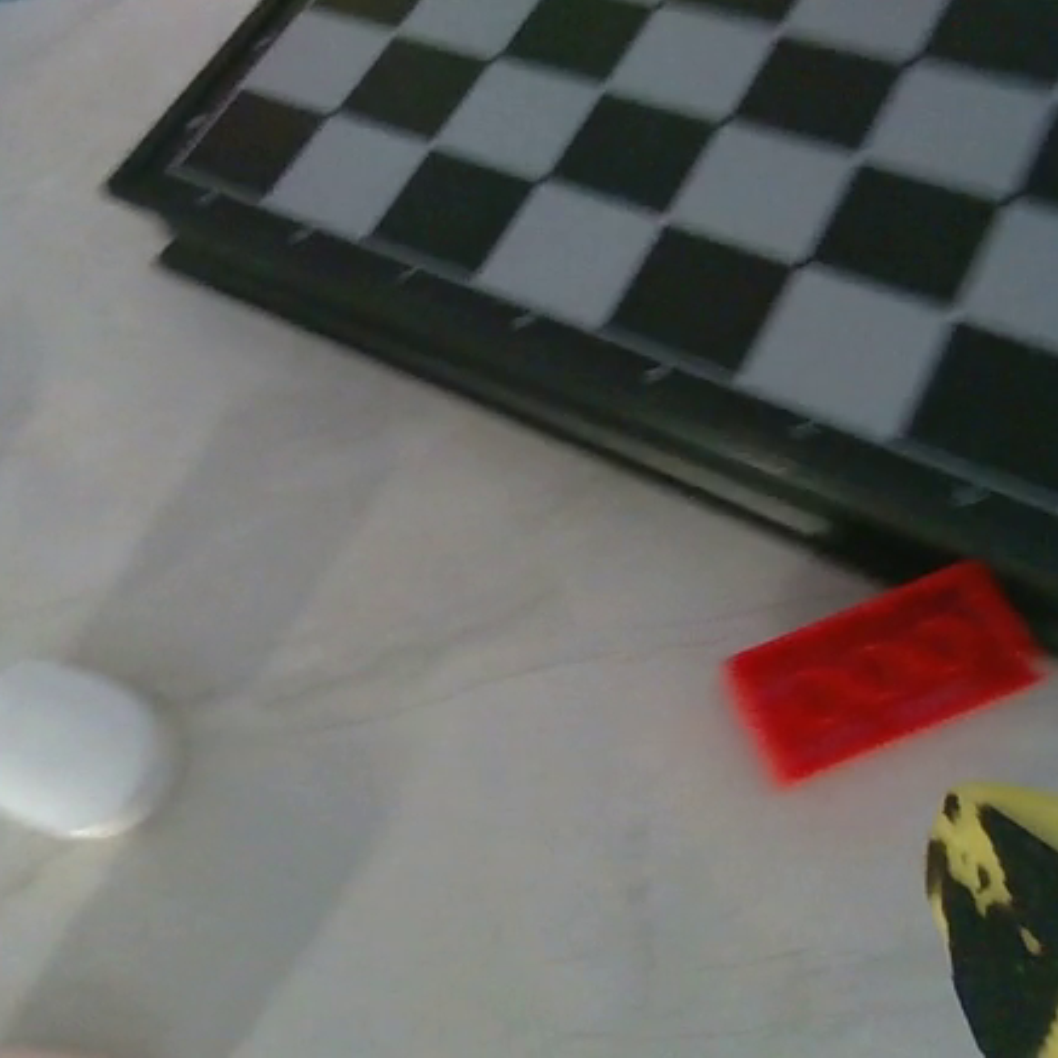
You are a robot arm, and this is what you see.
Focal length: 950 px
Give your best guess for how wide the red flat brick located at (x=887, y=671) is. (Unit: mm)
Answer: 32 millimeters.
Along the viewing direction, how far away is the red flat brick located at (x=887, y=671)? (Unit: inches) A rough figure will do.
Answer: 9 inches.
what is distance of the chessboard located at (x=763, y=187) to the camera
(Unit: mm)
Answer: 267 millimeters.
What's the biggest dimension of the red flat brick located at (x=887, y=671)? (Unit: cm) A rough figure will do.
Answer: 7 centimeters.
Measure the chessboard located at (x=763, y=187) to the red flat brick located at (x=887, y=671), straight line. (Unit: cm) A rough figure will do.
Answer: 14 centimeters.
